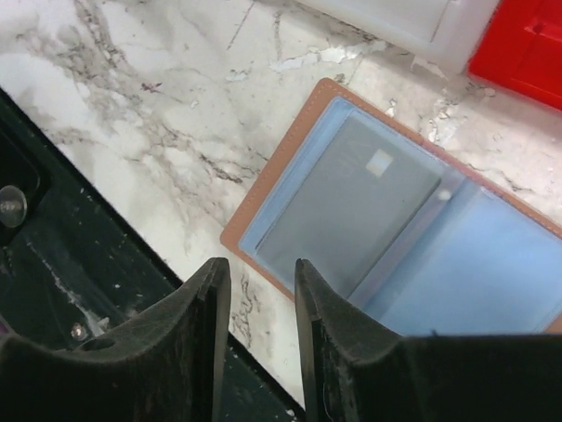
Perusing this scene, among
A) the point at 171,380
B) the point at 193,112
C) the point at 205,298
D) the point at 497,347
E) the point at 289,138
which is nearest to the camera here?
the point at 497,347

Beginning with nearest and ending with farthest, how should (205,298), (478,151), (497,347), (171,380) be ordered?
(497,347) → (171,380) → (205,298) → (478,151)

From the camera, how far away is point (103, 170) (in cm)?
25.9

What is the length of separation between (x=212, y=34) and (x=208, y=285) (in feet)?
0.552

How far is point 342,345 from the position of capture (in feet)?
0.231

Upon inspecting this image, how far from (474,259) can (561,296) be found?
0.124 ft

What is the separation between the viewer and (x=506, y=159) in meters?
0.181

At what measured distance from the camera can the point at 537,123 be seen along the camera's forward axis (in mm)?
176

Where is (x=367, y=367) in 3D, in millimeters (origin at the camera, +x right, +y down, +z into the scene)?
(9, 16, 42)

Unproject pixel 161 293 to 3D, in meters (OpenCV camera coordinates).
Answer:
(-0.075, 0.051, 0.249)

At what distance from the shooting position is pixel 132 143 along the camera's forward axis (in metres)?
0.250

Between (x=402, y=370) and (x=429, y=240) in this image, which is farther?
(x=429, y=240)

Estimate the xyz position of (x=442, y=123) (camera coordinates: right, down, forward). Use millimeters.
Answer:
(75, -41, 189)

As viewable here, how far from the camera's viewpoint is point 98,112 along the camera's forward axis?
258 mm

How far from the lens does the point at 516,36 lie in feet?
0.449

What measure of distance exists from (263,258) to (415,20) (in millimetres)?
131

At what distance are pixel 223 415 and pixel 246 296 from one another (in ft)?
0.247

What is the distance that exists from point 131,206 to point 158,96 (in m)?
0.070

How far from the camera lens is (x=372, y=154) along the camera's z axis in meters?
0.198

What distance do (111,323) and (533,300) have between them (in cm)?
24.3

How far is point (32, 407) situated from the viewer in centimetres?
3.7

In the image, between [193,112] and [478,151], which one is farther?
[193,112]
